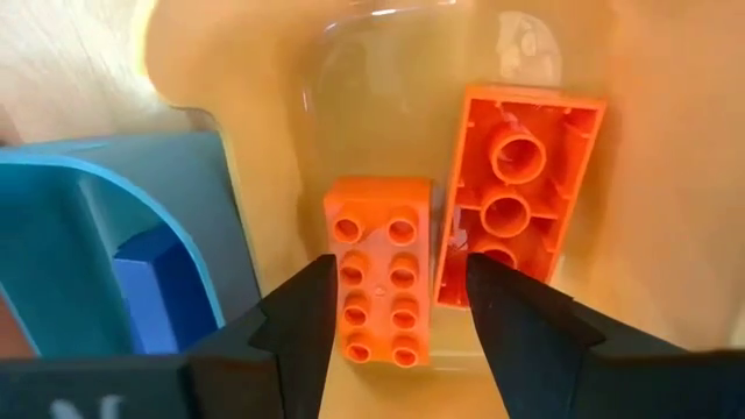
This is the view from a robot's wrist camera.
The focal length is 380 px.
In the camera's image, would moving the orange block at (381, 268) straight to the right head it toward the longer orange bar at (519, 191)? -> yes
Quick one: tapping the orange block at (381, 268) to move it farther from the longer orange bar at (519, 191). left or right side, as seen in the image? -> right
